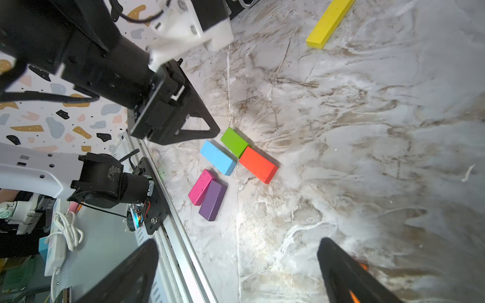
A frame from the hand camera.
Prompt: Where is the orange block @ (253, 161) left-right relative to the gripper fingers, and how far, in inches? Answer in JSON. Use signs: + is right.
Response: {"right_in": 0.8}

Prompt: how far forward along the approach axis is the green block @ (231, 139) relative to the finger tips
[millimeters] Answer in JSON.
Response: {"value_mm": 223}

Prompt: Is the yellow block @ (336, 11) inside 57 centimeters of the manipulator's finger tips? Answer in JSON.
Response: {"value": true}

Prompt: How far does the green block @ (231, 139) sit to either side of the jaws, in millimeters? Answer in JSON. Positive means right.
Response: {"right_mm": -16}

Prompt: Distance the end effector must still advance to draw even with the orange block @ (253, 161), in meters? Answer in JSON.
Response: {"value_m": 0.173}

